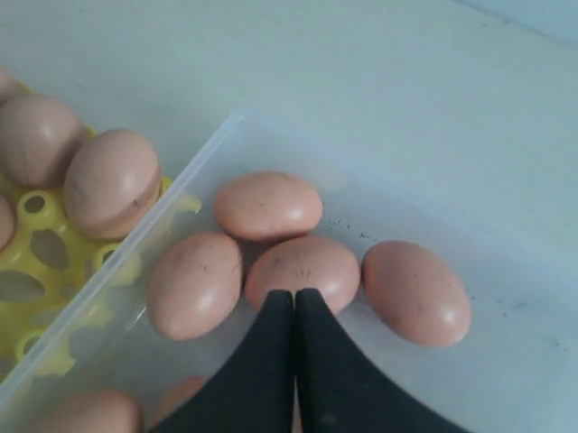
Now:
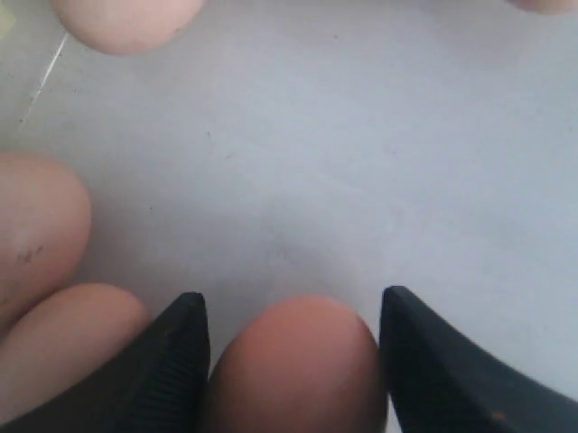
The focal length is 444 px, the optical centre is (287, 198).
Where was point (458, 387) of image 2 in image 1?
on the gripper
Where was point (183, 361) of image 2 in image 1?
on the gripper
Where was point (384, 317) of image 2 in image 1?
on the gripper
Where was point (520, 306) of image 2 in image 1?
out of view
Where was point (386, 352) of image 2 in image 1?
on the gripper
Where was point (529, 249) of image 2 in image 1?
out of view
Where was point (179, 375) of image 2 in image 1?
on the gripper
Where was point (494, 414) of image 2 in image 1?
on the gripper
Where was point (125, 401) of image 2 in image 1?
on the gripper
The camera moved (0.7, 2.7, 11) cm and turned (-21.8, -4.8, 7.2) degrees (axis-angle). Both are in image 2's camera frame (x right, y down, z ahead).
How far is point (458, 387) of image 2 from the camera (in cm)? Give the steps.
Match in image 1: it moves with the camera, so can't triangulate
Depth: about 7.2 cm
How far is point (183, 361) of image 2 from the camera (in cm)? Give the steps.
Match in image 1: it moves with the camera, so can't triangulate
Depth: about 9.6 cm
